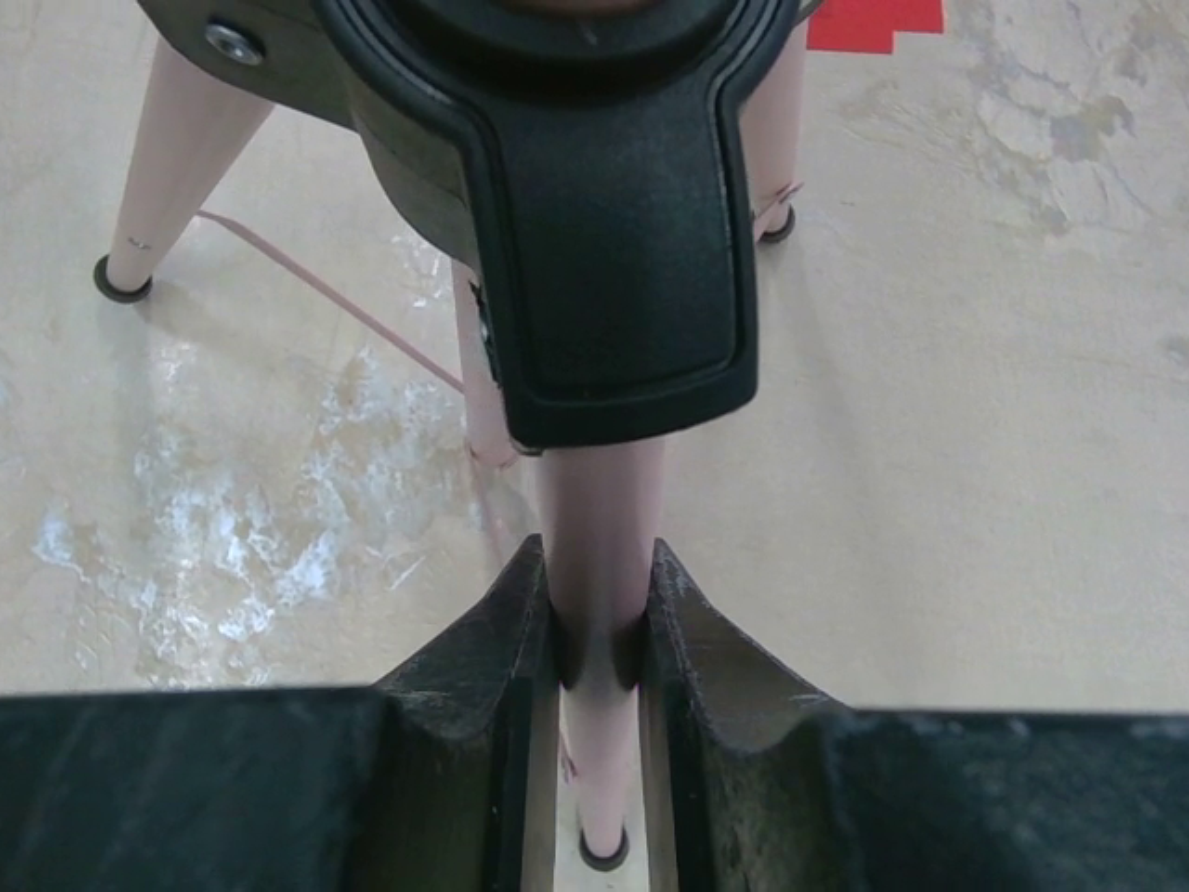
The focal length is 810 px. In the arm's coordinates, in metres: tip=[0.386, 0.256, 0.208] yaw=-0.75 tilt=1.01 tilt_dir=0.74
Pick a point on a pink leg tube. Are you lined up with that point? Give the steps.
Pink leg tube: at (599, 482)
Spot straight below the gripper: (537, 607)
Gap right in the image ≈ -0.007 m (as if seen from straight overhead; perspective puts the point's pixel right of the landing spot)
Gap up in the image ≈ 0.012 m
Image right, in the arm's axes = (cos(yaw), sin(yaw)) = (cos(-0.75), sin(-0.75)) = (0.732, -0.682)
Image up, in the arm's axes = (-sin(yaw), cos(yaw)) = (0.682, 0.732)
Move = gap right × image right + gap up × image up = -0.007 × (0.732, -0.682) + 0.012 × (0.682, 0.732) = (0.003, 0.014) m
Goal = tip + move = (0.386, 0.256) + (0.003, 0.014) = (0.389, 0.270) m
Distance to move = √(0.003² + 0.014²) = 0.014 m
Lined up (within 0.02 m)? 0.014 < 0.02, so yes
